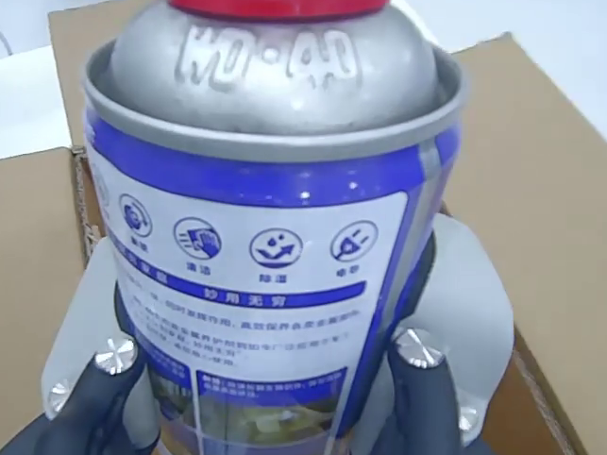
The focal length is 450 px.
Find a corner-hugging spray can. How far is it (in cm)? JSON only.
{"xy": [270, 126], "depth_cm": 5.7}
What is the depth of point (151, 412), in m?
0.099
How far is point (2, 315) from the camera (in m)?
0.262
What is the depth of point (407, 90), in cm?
6.2
